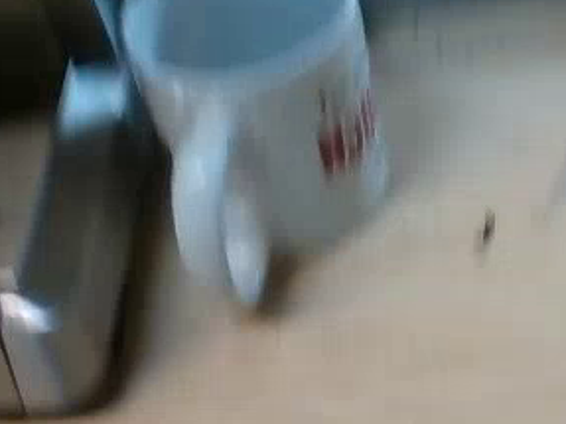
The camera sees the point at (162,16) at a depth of 42.9 centimeters.
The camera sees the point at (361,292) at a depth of 43.5 centimeters.
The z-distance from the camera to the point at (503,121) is 48.0 centimeters.
